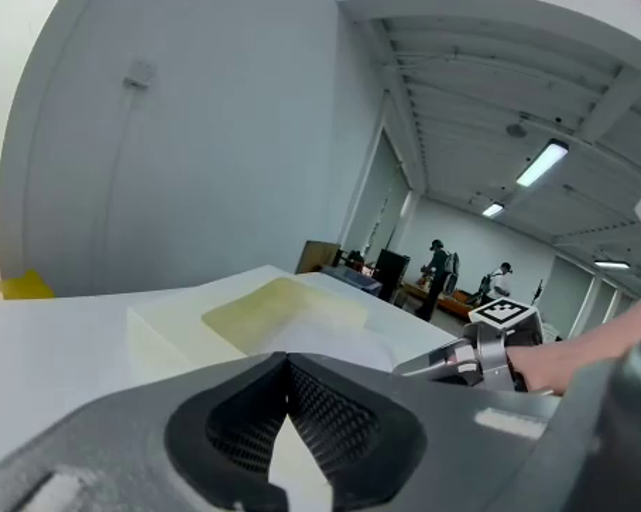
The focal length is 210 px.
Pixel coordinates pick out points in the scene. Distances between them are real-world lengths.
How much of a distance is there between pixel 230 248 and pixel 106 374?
0.992 m

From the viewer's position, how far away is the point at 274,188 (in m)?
1.170

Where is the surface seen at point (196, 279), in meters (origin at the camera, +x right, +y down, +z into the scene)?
(-0.617, 0.126, 0.954)

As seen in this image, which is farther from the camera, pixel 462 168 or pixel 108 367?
pixel 462 168

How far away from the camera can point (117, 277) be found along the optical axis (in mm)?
608

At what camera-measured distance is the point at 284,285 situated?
1.373 ft

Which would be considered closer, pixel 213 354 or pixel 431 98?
pixel 213 354

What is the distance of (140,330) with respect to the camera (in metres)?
0.155

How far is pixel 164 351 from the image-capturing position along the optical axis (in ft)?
0.490

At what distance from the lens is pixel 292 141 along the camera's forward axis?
1143 millimetres

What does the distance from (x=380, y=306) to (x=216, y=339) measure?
1.801 ft

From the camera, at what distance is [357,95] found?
151.3 centimetres

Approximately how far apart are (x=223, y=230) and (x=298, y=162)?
638mm

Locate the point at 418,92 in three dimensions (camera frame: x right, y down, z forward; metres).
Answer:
(1.161, -1.793, 1.979)

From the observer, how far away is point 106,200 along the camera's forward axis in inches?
19.33

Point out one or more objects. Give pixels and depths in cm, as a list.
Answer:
- tray (266, 312): 36.5 cm

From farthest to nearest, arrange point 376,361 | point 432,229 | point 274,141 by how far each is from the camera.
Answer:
point 432,229 > point 274,141 > point 376,361

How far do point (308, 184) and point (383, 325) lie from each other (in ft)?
3.783
